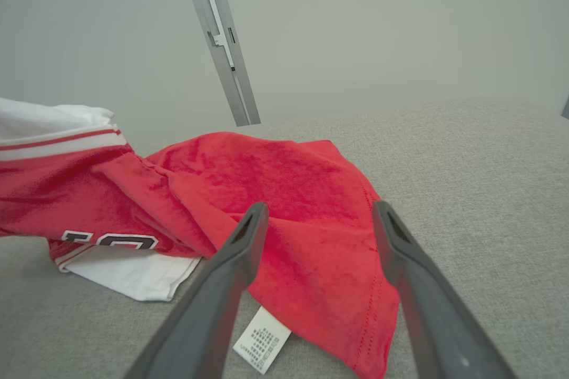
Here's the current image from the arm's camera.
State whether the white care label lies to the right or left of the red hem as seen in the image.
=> left
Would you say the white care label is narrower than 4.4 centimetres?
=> Yes
